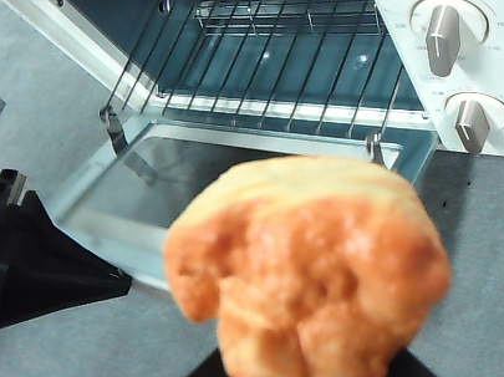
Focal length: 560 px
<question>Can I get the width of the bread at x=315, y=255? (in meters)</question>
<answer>approximately 0.038 m</answer>
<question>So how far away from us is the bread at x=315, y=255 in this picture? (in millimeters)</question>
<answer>approximately 79 mm</answer>
